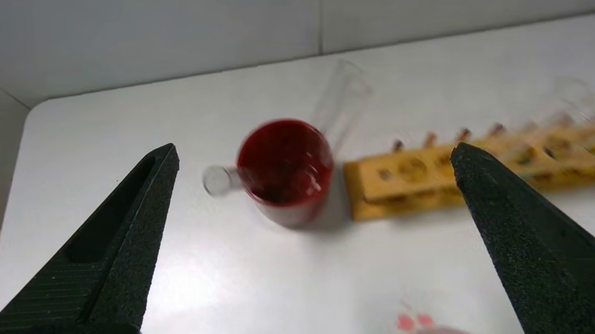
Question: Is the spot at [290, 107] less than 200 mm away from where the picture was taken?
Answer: No

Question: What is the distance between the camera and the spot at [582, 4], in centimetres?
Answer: 42.7 cm

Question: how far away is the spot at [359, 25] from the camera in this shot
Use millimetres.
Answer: 413 mm

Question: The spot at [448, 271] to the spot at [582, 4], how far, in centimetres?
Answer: 36.6 cm

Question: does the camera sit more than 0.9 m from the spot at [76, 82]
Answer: No

